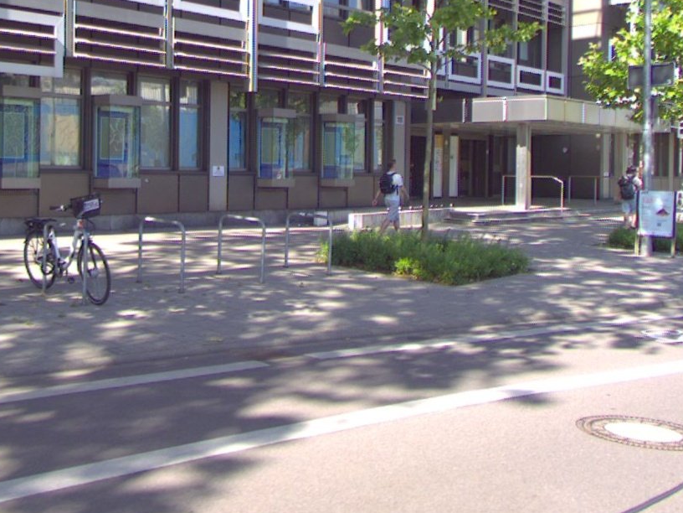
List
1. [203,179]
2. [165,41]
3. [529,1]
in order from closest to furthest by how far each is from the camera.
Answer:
[165,41] → [203,179] → [529,1]

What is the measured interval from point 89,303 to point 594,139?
31.3 metres

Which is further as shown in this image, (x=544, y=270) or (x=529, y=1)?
(x=529, y=1)

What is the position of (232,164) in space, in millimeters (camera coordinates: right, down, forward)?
(-2647, -2126, 20112)

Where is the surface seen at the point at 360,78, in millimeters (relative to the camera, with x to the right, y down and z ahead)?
(487, -4772, 23500)

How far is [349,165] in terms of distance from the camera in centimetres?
2322

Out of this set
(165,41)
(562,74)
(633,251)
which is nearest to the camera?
(165,41)

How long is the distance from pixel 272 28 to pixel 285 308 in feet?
41.2

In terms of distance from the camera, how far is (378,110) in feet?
82.0

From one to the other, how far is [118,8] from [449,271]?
8.00m

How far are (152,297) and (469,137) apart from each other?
91.1ft

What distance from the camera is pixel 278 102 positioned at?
23.2 metres

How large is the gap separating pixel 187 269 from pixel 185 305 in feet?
8.52

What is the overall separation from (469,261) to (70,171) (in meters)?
8.06

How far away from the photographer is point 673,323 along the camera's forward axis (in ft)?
34.1

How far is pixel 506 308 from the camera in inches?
422

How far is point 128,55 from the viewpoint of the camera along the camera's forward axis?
51.9 feet

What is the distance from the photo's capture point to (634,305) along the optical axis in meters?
11.7

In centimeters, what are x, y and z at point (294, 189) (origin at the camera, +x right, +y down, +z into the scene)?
(-124, -165, 2174)

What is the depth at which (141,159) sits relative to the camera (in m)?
17.9

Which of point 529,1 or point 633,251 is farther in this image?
point 529,1

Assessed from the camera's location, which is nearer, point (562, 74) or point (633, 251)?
point (633, 251)

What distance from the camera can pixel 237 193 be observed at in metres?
20.0
